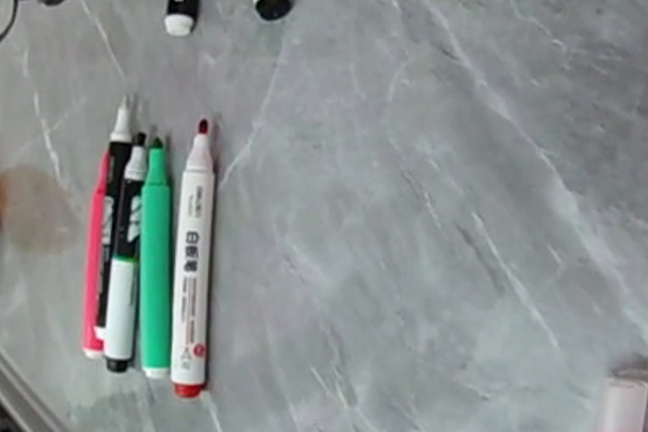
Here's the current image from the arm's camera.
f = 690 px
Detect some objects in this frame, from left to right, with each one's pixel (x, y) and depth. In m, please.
- pink marker: [91, 345], 0.371 m
- green marker: [155, 307], 0.330 m
- white marker cap: [179, 25], 0.345 m
- white red marker: [192, 265], 0.311 m

